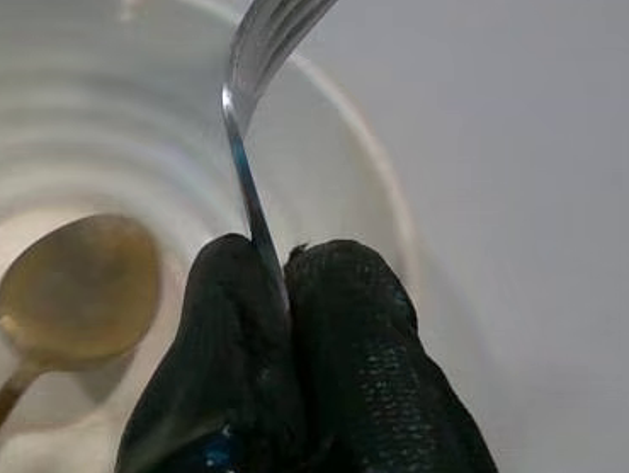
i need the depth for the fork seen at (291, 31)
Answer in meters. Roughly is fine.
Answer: Looks like 0.13 m.
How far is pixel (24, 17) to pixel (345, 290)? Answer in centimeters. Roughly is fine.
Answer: That's roughly 14 cm.
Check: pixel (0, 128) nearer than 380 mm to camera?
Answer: Yes.
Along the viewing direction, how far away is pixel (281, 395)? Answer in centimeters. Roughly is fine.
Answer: Somewhere near 7 cm.
